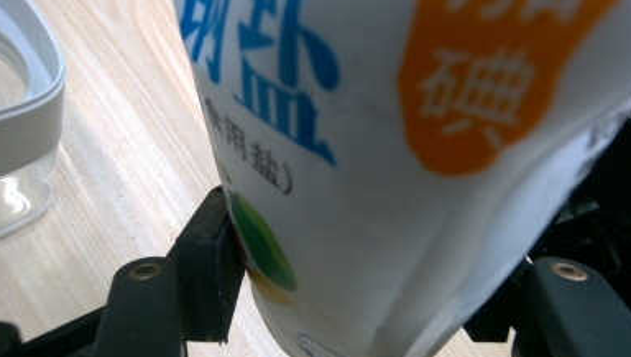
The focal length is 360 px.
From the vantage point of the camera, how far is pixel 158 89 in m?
0.265

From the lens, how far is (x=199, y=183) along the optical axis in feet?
0.815

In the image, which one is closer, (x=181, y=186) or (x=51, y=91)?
(x=51, y=91)

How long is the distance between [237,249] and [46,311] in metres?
0.147

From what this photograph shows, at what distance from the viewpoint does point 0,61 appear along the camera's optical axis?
0.207m

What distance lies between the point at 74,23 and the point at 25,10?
14.9 centimetres

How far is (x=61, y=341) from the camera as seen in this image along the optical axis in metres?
0.061

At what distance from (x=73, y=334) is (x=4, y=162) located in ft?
0.296

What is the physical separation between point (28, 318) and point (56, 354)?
0.140 meters

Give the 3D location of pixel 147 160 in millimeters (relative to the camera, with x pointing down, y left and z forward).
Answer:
(-12, 112, 233)

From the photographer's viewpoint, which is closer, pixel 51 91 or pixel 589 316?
pixel 589 316

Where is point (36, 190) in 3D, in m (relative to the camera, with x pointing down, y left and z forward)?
(0.006, 0.150, 0.186)

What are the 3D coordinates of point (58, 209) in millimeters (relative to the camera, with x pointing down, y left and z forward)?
(17, 141, 189)

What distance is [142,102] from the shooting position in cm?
25.1

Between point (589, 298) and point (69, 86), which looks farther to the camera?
point (69, 86)

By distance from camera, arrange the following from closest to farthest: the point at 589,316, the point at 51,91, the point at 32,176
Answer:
the point at 589,316, the point at 51,91, the point at 32,176

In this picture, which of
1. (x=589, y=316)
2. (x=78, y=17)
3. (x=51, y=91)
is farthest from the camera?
(x=78, y=17)

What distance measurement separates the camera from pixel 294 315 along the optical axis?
2.92 inches

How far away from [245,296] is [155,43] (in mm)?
211

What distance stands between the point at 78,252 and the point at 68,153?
0.061 meters

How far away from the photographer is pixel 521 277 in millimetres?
73

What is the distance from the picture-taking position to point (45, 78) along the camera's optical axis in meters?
0.125

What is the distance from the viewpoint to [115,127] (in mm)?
231
